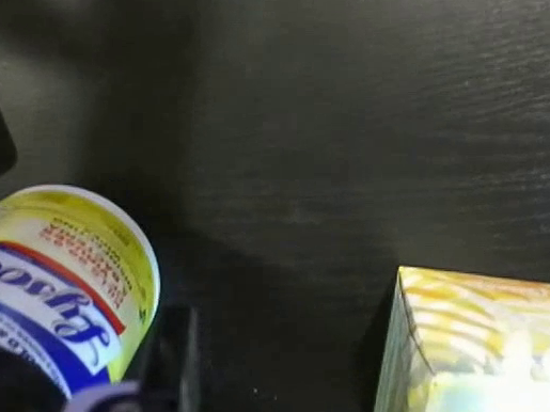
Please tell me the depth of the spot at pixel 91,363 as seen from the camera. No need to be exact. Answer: Around 30cm.
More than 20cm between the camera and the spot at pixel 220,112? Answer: yes
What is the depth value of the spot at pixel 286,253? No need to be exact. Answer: Close to 43cm.
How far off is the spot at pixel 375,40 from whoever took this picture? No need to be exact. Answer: About 40cm from the camera.
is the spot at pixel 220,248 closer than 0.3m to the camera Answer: no
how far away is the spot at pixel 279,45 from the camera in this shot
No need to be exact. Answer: It's 40cm away.
